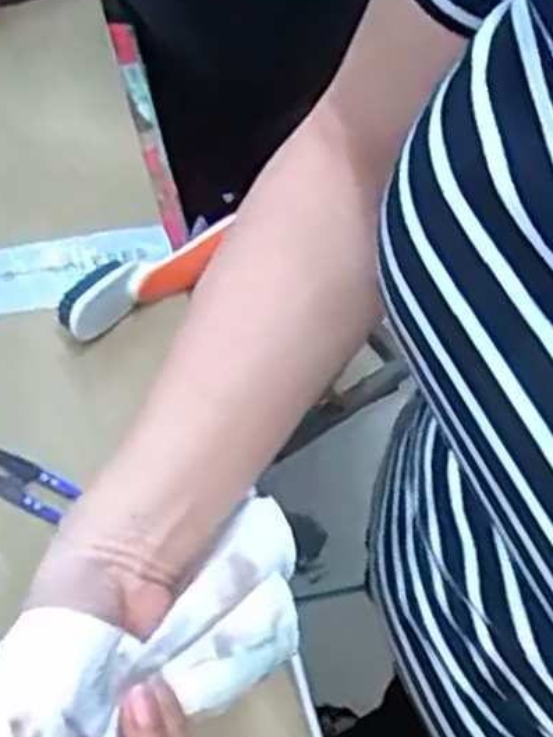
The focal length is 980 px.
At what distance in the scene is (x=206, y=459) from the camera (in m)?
0.407

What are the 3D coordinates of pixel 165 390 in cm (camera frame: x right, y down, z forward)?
(-4.7, 1.0, 41.3)

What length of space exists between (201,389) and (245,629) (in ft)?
0.325

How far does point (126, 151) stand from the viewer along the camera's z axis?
852mm

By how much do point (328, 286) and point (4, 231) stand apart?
0.511 m

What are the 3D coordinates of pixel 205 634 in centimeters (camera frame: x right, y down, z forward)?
(-2.9, 10.6, 38.9)

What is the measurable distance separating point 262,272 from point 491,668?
17.7 cm

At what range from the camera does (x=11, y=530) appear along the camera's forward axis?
574 mm

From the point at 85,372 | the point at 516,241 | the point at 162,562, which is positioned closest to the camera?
the point at 516,241

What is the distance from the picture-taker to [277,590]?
0.403 m

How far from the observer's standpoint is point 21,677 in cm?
34.5

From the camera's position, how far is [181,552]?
406 mm

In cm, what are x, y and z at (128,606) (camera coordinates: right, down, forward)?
(-5.9, 9.5, 38.7)

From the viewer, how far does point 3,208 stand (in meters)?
0.827

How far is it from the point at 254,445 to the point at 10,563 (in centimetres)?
22.6

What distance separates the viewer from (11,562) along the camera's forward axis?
1.870 feet

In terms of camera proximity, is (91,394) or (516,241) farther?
(91,394)

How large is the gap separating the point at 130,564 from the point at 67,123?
0.516m

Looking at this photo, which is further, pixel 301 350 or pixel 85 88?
pixel 85 88

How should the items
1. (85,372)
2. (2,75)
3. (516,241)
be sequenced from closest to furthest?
(516,241) < (85,372) < (2,75)

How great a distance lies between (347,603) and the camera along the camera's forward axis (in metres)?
1.327

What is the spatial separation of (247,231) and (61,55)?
1.608 feet

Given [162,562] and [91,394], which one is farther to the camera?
[91,394]
